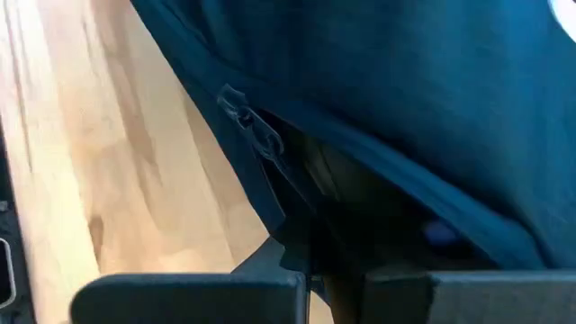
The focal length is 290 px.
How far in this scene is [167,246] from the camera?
0.17 metres

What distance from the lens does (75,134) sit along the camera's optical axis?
0.18 meters

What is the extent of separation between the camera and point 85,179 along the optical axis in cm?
18.0

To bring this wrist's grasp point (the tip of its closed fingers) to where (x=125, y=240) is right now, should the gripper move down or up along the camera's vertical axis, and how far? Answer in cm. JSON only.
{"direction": "down", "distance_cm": 2.7}

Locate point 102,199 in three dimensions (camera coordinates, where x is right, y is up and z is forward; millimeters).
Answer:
(-114, -22, 177)

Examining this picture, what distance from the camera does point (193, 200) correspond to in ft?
0.54

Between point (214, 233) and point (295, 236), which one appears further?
point (214, 233)

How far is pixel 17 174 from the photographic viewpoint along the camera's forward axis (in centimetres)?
19.0

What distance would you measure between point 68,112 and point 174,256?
119mm

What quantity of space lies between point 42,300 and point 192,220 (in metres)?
0.11

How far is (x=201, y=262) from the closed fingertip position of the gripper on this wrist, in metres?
0.09

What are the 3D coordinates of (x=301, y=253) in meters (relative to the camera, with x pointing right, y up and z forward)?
(0.003, -0.020, 0.066)

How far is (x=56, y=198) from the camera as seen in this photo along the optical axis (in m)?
0.18

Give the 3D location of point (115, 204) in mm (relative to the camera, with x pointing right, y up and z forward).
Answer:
(-104, -25, 174)

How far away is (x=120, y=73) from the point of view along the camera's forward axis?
18.4 centimetres

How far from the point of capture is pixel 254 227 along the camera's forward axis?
0.511 feet

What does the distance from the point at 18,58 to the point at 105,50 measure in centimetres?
7.0

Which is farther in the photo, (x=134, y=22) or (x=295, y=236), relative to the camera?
(x=134, y=22)

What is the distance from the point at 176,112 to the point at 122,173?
50mm

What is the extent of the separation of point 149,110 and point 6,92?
0.11m

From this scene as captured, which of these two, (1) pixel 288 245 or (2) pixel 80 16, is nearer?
(1) pixel 288 245

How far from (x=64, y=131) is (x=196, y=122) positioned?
9.4 centimetres

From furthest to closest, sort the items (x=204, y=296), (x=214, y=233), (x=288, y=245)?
(x=214, y=233) > (x=288, y=245) > (x=204, y=296)

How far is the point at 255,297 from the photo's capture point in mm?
35

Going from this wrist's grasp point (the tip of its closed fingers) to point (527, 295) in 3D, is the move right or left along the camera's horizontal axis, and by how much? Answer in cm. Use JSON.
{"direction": "right", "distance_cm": 1.9}

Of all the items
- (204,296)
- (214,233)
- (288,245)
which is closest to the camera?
(204,296)

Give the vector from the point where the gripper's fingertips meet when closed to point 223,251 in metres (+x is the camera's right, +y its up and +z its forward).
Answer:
(-0.046, -0.029, 0.049)
